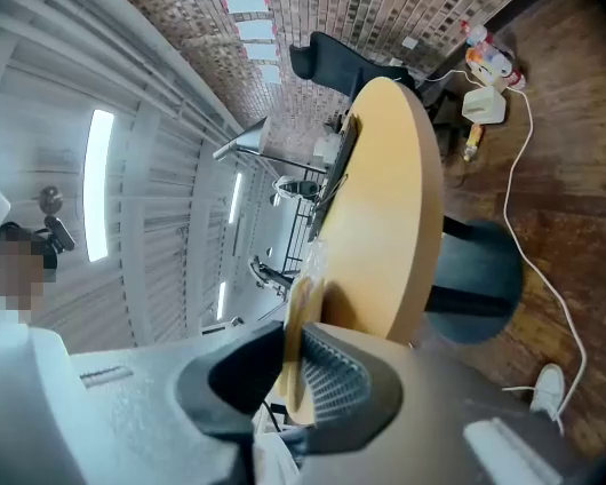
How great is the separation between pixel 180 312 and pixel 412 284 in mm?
4597

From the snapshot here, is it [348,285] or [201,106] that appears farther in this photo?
[201,106]

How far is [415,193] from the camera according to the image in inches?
4.69

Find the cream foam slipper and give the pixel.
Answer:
(298, 300)

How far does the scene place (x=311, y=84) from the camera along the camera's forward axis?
4.673ft

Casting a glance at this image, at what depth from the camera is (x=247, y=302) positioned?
214.52 inches

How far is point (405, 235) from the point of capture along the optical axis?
12.4 cm

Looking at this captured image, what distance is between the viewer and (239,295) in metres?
5.402

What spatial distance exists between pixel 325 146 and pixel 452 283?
0.888 meters

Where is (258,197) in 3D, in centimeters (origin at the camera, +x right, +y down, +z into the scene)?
(-127.6, -131.5, 482.0)

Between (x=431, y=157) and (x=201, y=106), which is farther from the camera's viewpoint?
(x=201, y=106)

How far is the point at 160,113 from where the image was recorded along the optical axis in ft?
4.346

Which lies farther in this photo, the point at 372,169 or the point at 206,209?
the point at 206,209

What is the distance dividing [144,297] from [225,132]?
3.160 metres

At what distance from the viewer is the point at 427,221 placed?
0.362 feet

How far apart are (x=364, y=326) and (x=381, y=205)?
0.125 metres

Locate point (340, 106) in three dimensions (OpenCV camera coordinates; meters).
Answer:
(0.470, -1.638, 1.749)

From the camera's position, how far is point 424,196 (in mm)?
112
